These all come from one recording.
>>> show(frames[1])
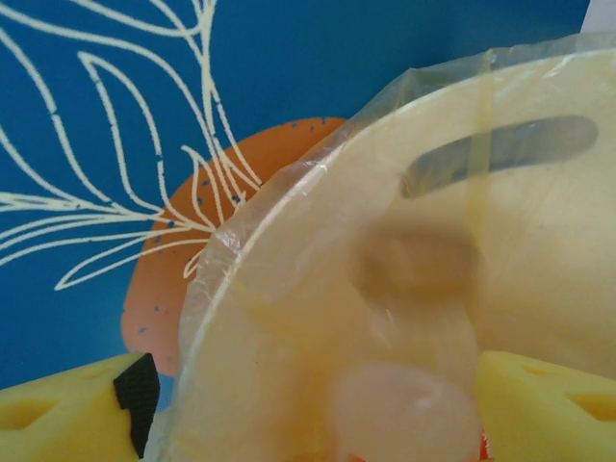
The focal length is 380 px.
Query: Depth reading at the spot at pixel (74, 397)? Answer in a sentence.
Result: Its depth is about 6.9 cm.
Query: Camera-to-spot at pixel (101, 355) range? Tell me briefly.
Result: Around 15.2 cm.
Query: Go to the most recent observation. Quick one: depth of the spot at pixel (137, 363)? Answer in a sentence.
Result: The camera is 8.5 cm from the spot at pixel (137, 363).
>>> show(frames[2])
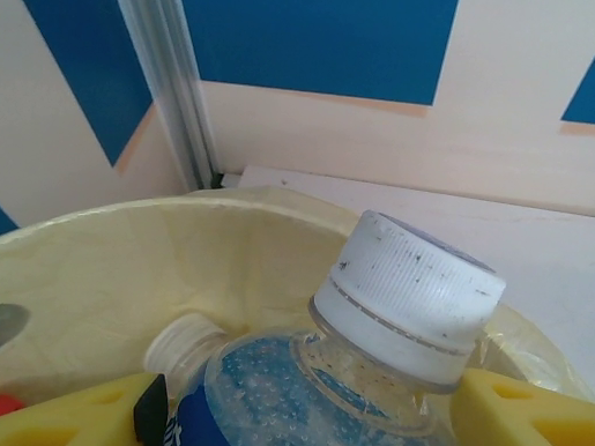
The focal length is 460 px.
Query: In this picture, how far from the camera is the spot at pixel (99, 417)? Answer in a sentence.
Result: Its depth is about 7.2 cm.
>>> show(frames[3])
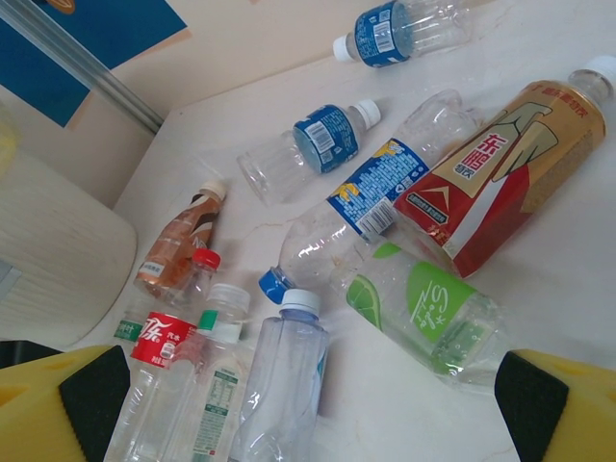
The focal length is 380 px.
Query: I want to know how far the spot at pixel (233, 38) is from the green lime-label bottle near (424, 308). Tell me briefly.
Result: approx 52.9 cm
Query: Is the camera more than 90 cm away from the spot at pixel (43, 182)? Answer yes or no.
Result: No
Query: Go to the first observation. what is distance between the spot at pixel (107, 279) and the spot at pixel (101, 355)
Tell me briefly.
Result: Close to 4.2 cm.
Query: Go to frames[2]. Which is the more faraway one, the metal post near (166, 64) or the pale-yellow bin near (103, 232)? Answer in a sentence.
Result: The metal post is further away.
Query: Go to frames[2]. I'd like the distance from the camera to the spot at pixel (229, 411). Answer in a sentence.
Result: That's 7.3 cm.
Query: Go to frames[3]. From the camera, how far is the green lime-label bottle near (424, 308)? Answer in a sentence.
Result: The depth is 22.9 cm.
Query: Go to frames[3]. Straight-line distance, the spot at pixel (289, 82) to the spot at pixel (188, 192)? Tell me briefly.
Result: Best guess: 23.2 cm.
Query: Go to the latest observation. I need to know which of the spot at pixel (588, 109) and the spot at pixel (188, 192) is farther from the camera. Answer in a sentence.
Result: The spot at pixel (188, 192) is the farther one.
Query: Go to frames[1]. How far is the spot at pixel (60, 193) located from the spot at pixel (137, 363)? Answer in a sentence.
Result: The distance is about 5.5 cm.
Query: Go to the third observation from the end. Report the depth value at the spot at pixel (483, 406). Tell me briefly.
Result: Depth: 9.0 cm.
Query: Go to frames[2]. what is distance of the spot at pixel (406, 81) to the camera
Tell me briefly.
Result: About 44.5 cm.
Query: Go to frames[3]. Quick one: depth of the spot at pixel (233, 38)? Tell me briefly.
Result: Looks like 58.5 cm.
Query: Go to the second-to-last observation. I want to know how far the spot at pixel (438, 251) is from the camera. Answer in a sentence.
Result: It's about 8.0 cm away.
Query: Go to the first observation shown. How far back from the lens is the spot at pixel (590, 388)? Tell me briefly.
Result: About 7.0 cm from the camera.
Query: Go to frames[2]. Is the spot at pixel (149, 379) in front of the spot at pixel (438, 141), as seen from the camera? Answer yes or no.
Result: Yes
